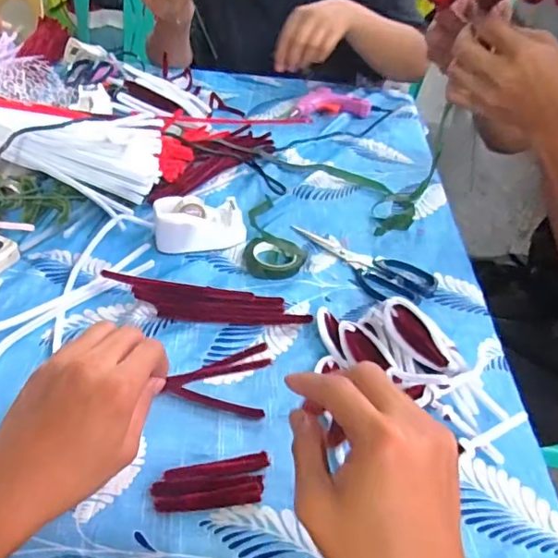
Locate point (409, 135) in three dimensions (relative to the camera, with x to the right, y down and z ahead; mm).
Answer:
(214, -236, 888)

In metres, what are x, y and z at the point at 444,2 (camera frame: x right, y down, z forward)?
(0.151, -0.253, 0.503)

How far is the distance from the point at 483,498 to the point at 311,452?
0.557 ft

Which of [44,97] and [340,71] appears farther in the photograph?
[340,71]

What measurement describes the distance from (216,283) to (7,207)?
0.868 feet

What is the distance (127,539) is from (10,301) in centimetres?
26.8

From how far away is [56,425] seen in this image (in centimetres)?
29.1

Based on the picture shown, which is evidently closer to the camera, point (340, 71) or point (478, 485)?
point (478, 485)

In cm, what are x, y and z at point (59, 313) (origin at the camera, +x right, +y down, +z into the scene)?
(-20.7, 3.3, 46.8)

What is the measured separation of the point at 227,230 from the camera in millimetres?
583

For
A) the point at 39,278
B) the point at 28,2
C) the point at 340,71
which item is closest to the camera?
the point at 39,278

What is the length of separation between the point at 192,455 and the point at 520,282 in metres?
0.680

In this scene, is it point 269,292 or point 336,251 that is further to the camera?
point 336,251

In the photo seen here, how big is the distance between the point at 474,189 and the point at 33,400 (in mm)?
2370

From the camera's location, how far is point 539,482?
1.294 feet

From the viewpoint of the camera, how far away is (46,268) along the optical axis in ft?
1.730

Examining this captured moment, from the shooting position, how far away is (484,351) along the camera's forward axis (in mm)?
503

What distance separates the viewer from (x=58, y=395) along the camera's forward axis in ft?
0.987

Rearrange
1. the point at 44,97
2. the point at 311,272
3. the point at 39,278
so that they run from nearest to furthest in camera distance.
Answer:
1. the point at 39,278
2. the point at 311,272
3. the point at 44,97

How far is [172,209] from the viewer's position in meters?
0.571

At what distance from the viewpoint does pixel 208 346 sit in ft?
1.525

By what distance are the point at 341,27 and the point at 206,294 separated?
54.1 cm

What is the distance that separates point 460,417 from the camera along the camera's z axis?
0.423 m
